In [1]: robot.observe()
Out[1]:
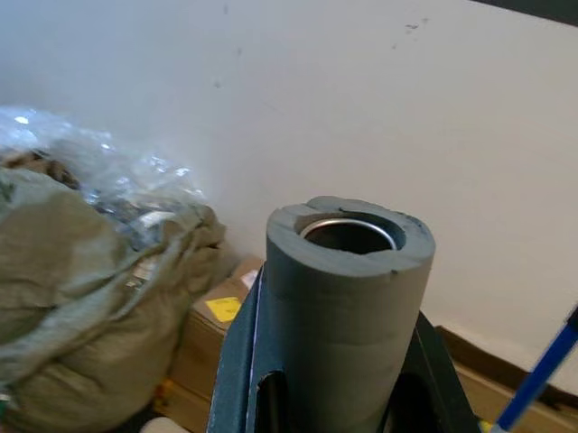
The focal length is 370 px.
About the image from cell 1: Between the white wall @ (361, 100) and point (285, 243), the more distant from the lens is the white wall @ (361, 100).
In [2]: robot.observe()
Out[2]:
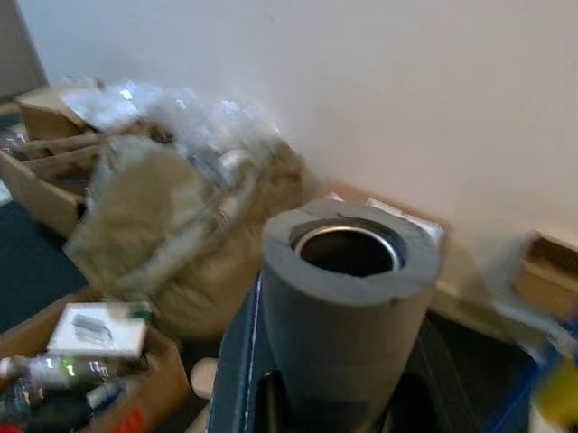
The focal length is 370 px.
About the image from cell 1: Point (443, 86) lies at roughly 797mm from the camera.
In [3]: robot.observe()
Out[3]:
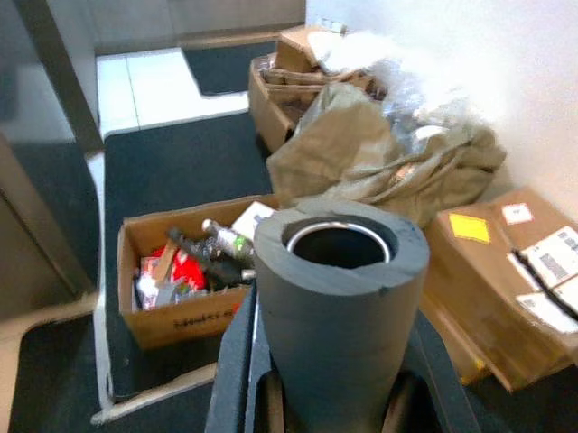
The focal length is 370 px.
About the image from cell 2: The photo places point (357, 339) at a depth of 68mm.
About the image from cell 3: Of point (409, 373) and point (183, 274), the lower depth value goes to point (409, 373).
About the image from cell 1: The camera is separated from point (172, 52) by 937mm.
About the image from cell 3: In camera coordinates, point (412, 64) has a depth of 1138mm.
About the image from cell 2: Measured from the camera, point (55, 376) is 763mm away.
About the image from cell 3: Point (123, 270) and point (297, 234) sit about 969mm from each other.
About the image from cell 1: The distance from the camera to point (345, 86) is 849mm.
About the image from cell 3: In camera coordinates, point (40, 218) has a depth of 830mm.
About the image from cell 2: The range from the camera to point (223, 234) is 813mm.
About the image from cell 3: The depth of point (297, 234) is 69mm.
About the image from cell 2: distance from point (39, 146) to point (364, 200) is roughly 934mm
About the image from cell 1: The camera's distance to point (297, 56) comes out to 860mm.
